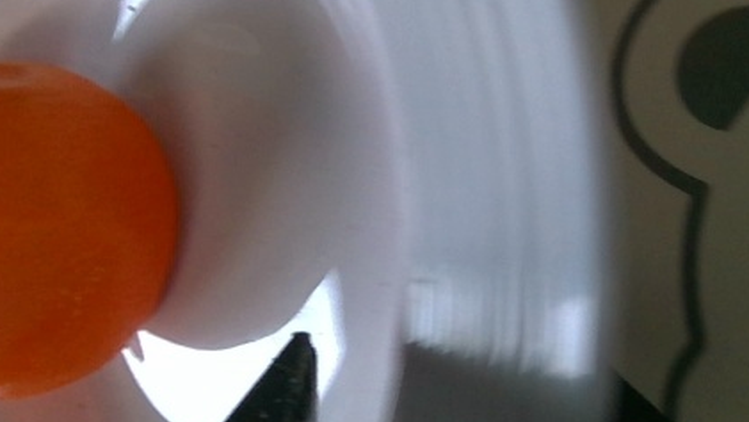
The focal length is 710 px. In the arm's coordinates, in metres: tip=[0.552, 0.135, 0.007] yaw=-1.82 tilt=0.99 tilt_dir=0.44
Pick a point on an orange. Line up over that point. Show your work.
Orange: pixel (11, 196)
Going straight down, the gripper lands at: (429, 354)
Offset right in the picture ≈ -0.071 m
Offset up in the picture ≈ 0.026 m
Picture right, in the arm's axes = (cos(yaw), sin(yaw)) = (cos(-1.82), sin(-1.82)) = (-0.247, -0.969)
Picture up, in the arm's axes = (-sin(yaw), cos(yaw)) = (0.969, -0.247)
Move = offset right × picture right + offset up × picture up = -0.071 × (-0.247, -0.969) + 0.026 × (0.969, -0.247) = (0.043, 0.062) m
Target = tip + move = (0.552, 0.135) + (0.043, 0.062) = (0.595, 0.197) m
Length of the move = √(0.043² + 0.062²) = 0.075 m
Lined up already (within 0.02 m)? 0.075 ≥ 0.02, so no
